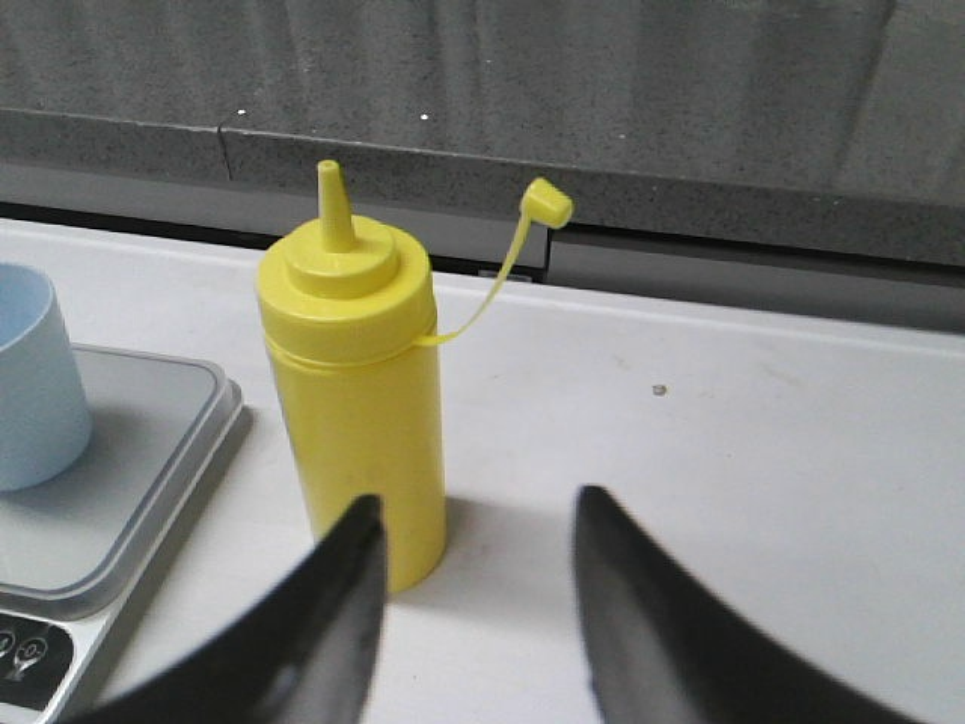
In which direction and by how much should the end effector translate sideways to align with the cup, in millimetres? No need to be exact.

From here, 189 millimetres left.

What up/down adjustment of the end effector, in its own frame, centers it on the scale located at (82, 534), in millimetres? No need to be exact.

It's 119 millimetres down in the gripper's frame.

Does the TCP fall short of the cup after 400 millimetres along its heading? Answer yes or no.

no

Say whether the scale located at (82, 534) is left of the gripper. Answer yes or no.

yes

